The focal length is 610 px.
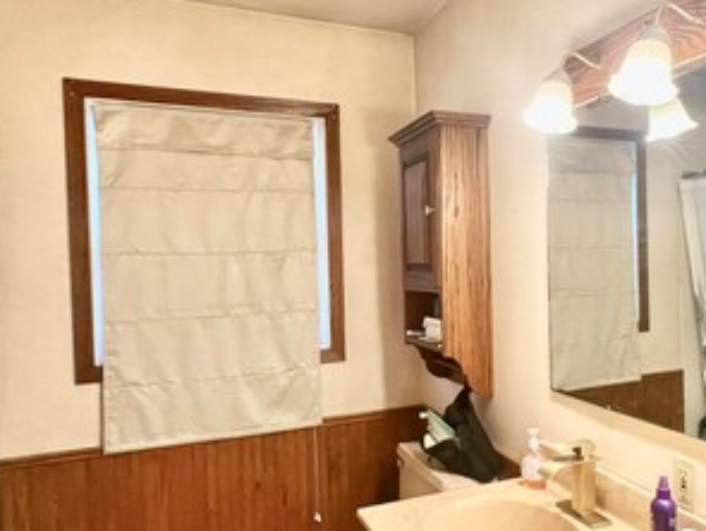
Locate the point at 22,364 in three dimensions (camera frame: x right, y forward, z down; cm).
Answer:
(-108, 240, 35)

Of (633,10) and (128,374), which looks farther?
(128,374)

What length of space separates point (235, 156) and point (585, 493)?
1.80 meters

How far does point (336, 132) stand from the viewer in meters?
2.63

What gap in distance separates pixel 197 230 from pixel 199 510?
107cm

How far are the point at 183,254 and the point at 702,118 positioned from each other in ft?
6.27

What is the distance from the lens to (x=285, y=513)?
8.39 feet

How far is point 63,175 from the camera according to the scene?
244 cm

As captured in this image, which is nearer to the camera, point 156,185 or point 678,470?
point 678,470

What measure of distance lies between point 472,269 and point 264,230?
36.8 inches

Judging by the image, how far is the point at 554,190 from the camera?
163 centimetres

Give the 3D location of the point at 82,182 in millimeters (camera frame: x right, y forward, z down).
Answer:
(-909, 2455, -289)

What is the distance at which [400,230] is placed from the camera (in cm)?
252

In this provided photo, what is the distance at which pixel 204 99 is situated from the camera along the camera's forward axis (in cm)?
252

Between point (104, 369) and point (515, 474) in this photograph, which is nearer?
point (515, 474)

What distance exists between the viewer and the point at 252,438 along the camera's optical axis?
2538 millimetres

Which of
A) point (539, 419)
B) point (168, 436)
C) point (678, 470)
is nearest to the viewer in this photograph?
point (678, 470)

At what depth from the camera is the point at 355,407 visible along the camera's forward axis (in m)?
2.65

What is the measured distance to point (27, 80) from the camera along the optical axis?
95.0 inches

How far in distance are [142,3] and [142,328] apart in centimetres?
119

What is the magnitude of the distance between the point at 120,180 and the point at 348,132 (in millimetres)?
865

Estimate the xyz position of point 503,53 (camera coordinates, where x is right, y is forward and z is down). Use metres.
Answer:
(0.50, 1.92, -0.68)

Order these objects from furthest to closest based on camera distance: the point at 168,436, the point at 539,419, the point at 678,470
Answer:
the point at 168,436, the point at 539,419, the point at 678,470
